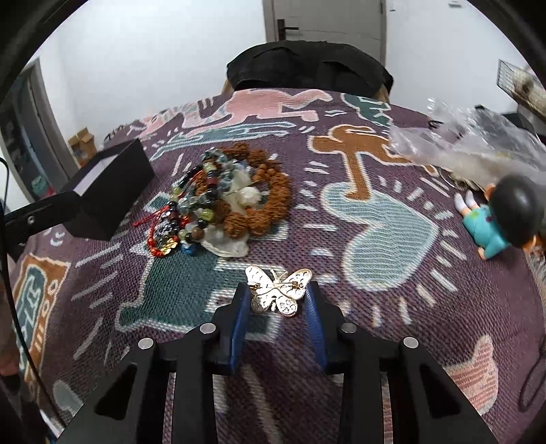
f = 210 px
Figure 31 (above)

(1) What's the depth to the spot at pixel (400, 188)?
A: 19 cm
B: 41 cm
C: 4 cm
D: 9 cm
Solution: A
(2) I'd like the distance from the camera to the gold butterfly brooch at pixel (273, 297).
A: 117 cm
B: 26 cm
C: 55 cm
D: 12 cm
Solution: D
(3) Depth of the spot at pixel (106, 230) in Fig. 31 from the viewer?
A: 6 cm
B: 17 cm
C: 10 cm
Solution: B
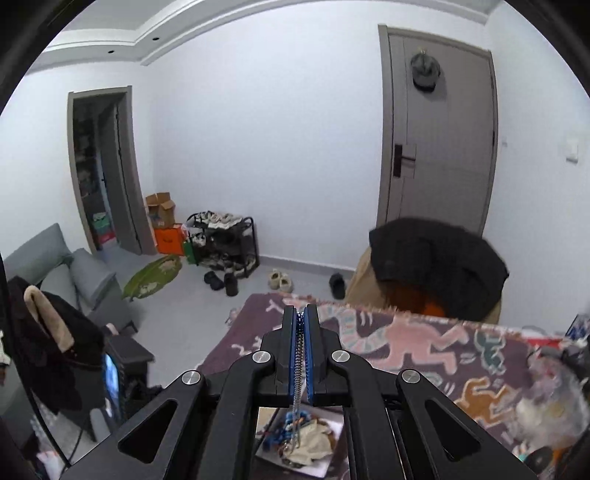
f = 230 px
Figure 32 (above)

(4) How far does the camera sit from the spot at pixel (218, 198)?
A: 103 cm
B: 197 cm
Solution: B
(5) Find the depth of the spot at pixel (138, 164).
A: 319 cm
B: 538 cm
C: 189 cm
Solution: C
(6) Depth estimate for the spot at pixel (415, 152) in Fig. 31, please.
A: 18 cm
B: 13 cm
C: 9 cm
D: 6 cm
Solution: A
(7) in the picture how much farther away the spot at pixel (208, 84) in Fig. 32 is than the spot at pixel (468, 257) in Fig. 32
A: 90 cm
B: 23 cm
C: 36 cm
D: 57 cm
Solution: A
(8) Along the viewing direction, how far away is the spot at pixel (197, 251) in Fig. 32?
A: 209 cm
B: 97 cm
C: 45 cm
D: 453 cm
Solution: A
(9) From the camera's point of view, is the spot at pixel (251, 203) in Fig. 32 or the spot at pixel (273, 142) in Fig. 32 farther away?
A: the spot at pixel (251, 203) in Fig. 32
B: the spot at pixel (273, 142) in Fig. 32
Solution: A
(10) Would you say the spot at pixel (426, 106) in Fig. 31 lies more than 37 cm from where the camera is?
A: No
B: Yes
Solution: B
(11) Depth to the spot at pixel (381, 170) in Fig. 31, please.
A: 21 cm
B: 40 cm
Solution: A
